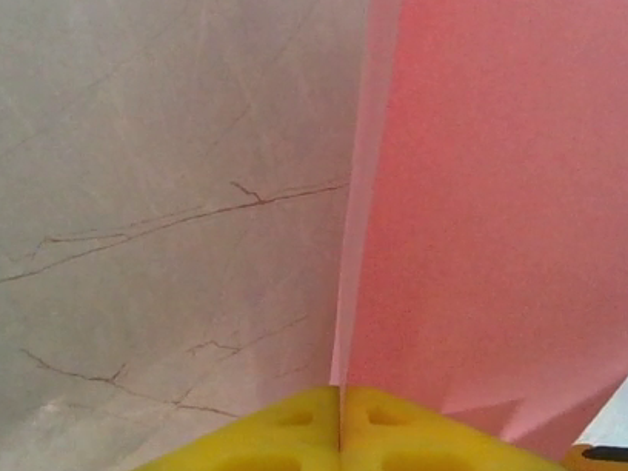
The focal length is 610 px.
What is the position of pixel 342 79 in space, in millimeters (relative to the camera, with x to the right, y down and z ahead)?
(6, -31, 117)

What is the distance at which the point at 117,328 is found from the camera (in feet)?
0.33

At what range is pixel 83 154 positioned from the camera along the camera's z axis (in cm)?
9.0

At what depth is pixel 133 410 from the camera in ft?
0.35

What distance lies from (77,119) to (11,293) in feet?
0.09

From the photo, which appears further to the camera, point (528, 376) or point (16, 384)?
point (528, 376)

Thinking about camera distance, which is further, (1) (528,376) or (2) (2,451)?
(1) (528,376)

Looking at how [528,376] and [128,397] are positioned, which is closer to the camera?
[128,397]

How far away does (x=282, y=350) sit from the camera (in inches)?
4.97

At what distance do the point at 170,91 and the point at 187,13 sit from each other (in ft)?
0.04

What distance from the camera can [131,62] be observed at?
0.09m

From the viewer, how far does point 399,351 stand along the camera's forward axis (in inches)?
4.76

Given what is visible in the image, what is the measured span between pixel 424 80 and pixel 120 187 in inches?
2.33

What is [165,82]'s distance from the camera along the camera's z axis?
0.10 meters

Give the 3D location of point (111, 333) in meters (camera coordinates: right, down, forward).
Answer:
(-0.033, 0.016, 0.101)

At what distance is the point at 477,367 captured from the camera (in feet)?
0.41

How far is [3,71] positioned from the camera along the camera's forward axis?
80mm

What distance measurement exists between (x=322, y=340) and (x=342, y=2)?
7.0 centimetres

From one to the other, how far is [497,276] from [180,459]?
2.97 inches

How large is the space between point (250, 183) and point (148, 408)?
0.143 ft

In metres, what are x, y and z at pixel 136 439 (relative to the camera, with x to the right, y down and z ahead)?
(-0.031, 0.036, 0.110)
